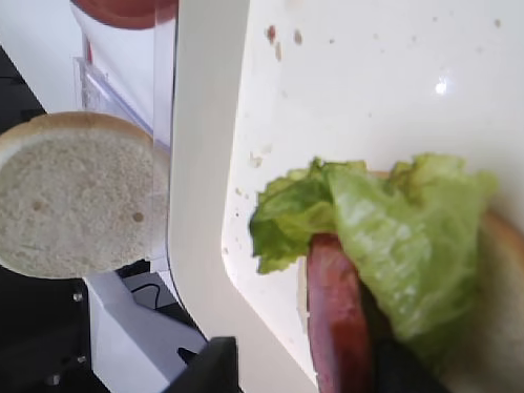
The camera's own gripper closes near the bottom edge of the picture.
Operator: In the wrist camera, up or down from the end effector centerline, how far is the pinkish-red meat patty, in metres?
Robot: up by 0.007
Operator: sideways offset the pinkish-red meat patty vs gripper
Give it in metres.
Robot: right by 0.007
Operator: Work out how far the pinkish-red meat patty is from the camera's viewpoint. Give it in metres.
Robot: 0.114
